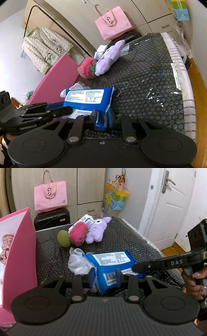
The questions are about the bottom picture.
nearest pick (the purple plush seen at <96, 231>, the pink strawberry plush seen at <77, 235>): the pink strawberry plush
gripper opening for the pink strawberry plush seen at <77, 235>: 43 mm
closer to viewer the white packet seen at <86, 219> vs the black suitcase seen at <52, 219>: the white packet
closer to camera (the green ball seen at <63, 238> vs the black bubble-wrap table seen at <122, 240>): the green ball
